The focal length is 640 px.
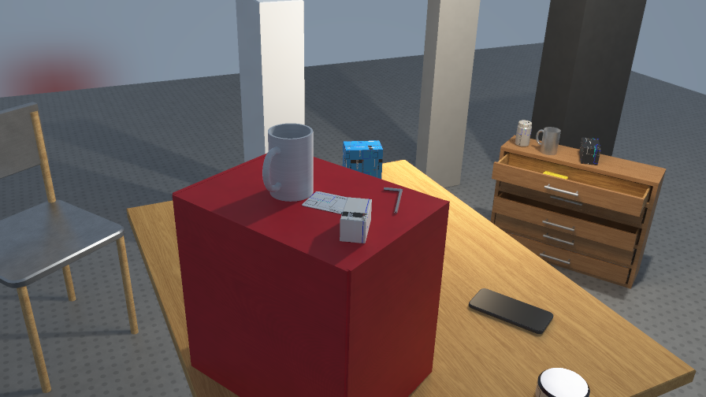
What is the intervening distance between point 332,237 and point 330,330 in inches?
4.97

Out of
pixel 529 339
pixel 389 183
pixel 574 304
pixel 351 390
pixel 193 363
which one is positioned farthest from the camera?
pixel 574 304

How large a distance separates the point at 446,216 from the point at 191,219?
39.4cm

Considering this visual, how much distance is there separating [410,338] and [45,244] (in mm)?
1622

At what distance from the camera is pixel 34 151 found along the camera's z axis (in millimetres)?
2348

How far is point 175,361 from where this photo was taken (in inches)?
92.46

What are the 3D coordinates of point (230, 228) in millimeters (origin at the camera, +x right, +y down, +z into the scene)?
(-178, 44, 930)

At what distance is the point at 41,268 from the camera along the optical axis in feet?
6.72

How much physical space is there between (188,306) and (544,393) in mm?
609

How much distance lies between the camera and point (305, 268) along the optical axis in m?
0.86

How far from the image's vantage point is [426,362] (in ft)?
3.65

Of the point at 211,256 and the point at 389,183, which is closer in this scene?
the point at 211,256

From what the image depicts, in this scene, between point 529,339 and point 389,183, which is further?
point 529,339

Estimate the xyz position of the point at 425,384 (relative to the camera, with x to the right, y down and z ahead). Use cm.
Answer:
(12.5, 32.4, 111.6)

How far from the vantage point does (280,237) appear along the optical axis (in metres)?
0.88

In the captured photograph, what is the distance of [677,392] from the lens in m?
2.27

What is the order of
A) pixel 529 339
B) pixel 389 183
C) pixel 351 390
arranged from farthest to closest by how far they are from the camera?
pixel 529 339 > pixel 389 183 > pixel 351 390

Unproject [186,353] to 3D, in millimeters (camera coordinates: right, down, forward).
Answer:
(-305, 283, 1173)

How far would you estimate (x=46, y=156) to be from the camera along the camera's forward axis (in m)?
2.39

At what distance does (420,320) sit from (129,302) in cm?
168.3

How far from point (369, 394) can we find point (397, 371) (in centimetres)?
7.6

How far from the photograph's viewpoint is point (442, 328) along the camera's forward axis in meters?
1.26

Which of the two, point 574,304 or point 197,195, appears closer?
point 197,195
